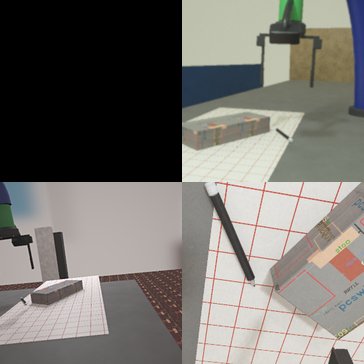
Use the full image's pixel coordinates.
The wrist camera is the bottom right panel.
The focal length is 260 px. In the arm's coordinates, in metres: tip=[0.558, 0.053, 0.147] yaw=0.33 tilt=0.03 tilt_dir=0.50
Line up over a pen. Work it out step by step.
Pen: pixel (230, 230)
Spot straight below the gripper: (228, 256)
Error right in the image ~ 0.002 m
Error up in the image ~ 0.025 m
Image right, in the arm's axes = (cos(yaw), sin(yaw)) = (cos(0.33), sin(0.33)) = (0.946, 0.324)
Image up, in the arm's axes = (-sin(yaw), cos(yaw)) = (-0.324, 0.946)
Move = error right * image right + error up * image up = 0.002 * (0.946, 0.324) + 0.025 * (-0.324, 0.946) = (-0.006, 0.024) m
Goal = tip + move = (0.558, 0.053) + (-0.006, 0.024) = (0.552, 0.077) m
Length of the move = sqrt((-0.006)**2 + 0.024**2) = 0.025 m
Lined up to begin with (within 0.02 m)? 0.025 >= 0.02, so no
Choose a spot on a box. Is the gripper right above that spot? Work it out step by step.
Box: pixel (352, 255)
Spot straight below the gripper: (228, 256)
Error right in the image ~ 0.084 m
Error up in the image ~ 0.017 m
Image right, in the arm's axes = (cos(yaw), sin(yaw)) = (cos(0.33), sin(0.33)) = (0.946, 0.324)
Image up, in the arm's axes = (-sin(yaw), cos(yaw)) = (-0.324, 0.946)
Move = error right * image right + error up * image up = 0.084 * (0.946, 0.324) + 0.017 * (-0.324, 0.946) = (0.074, 0.043) m
Goal = tip + move = (0.558, 0.053) + (0.074, 0.043) = (0.632, 0.096) m
Length of the move = sqrt(0.074**2 + 0.043**2) = 0.086 m
Lined up (within 0.02 m)? 0.086 >= 0.02, so no
